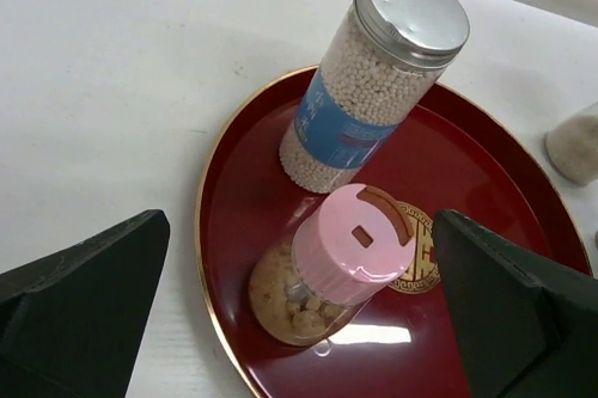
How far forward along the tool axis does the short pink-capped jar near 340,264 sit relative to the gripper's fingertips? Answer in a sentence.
The along-axis distance from the fingertips to the short pink-capped jar near 340,264 works out to 0.009 m.
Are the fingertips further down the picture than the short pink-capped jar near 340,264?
No.
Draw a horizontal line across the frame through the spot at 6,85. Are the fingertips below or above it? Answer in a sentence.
The fingertips appear below the spot at 6,85 in the frame.
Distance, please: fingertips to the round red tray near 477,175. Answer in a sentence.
Measured at the fingertips, my distance to the round red tray near 477,175 is 0.288 m.
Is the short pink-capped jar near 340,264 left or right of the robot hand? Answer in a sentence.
To grasp the short pink-capped jar near 340,264, the jaws have to slide right.
